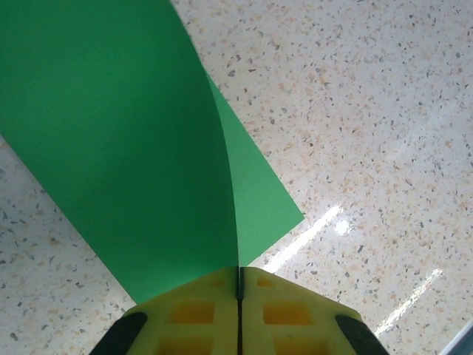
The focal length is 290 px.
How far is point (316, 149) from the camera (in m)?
0.171
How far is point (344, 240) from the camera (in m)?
0.176
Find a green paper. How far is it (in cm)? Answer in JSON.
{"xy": [111, 116], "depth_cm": 14.2}
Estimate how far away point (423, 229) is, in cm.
19.0
